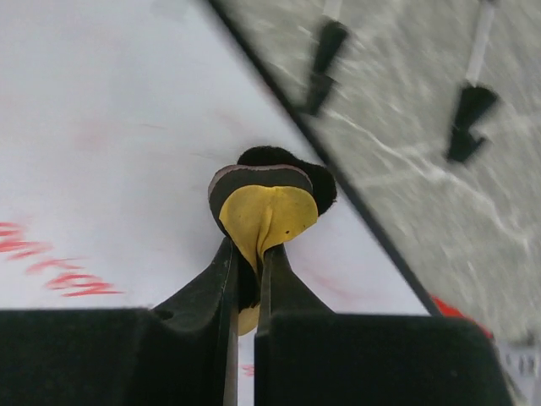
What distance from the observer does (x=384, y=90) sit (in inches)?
12.34

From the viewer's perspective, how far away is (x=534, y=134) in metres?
0.375

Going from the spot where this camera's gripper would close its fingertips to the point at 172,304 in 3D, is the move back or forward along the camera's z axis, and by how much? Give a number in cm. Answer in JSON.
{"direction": "back", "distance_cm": 6.8}

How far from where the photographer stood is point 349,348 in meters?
0.031

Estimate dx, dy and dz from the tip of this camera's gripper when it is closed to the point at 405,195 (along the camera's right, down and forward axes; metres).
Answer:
(0.128, -0.024, 0.181)

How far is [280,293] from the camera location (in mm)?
88

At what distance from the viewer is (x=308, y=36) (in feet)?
0.941

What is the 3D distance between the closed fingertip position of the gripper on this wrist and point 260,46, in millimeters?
185

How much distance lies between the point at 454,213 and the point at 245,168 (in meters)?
0.296

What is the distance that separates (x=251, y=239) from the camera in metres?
0.116

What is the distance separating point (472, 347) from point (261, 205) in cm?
8.5

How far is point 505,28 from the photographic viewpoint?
34.9 cm

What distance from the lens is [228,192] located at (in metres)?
0.113

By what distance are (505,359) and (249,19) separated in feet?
1.344

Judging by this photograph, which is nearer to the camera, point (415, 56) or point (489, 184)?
point (415, 56)

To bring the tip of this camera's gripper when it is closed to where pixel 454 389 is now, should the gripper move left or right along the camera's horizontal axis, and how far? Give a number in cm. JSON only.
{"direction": "right", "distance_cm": 2.1}

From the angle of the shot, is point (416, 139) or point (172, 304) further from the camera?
point (416, 139)

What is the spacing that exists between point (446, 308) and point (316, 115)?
0.727 ft

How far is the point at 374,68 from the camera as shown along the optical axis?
0.309 m

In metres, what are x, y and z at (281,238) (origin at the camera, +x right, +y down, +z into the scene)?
(0.004, 0.012, 0.120)

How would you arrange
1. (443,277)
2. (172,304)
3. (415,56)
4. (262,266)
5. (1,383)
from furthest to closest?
(443,277), (415,56), (262,266), (172,304), (1,383)

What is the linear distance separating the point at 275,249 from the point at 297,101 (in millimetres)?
193

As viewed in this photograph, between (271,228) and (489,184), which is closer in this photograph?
(271,228)

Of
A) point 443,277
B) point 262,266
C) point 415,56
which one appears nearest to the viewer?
point 262,266

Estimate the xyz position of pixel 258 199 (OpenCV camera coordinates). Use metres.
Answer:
(-0.004, -0.001, 0.112)

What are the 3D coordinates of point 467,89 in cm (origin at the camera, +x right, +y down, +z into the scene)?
(17.7, -10.3, 32.9)

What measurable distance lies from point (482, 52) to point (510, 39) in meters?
0.039
